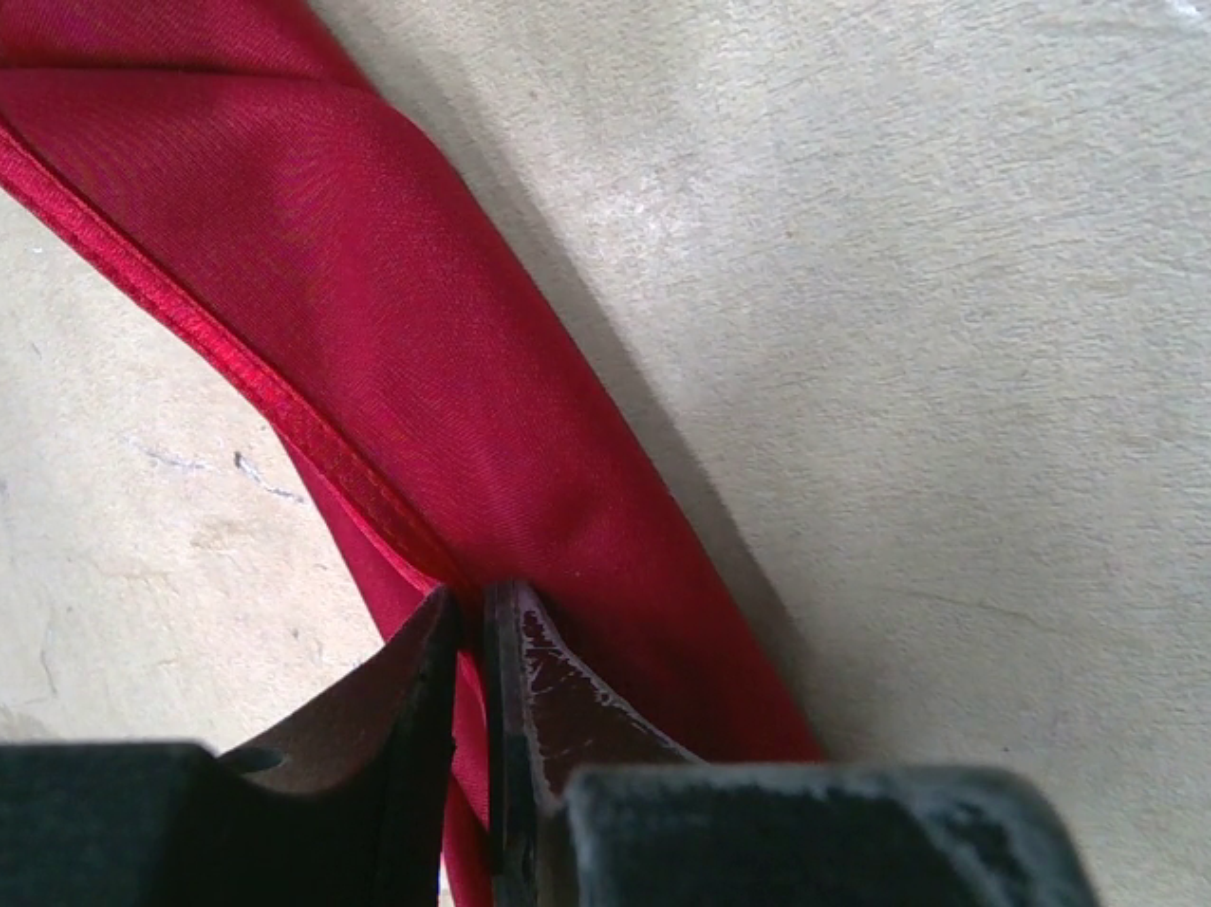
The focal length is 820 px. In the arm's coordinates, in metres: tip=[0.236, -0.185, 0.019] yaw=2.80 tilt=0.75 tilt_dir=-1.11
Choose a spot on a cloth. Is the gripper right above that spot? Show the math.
Cloth: pixel (188, 131)
Where the gripper would land: (518, 578)
Gap right in the image ≈ -0.049 m
Gap up in the image ≈ 0.079 m
Image right, in the arm's axes = (cos(yaw), sin(yaw)) = (cos(2.80), sin(2.80)) = (-0.942, 0.335)
Image up, in the arm's axes = (-sin(yaw), cos(yaw)) = (-0.335, -0.942)
Move = gap right * image right + gap up * image up = -0.049 * (-0.942, 0.335) + 0.079 * (-0.335, -0.942) = (0.020, -0.091) m
Target = tip + move = (0.236, -0.185) + (0.020, -0.091) = (0.256, -0.276) m
Distance to move = sqrt(0.020^2 + (-0.091)^2) = 0.093 m
Lined up (within 0.02 m)? 0.093 >= 0.02, so no
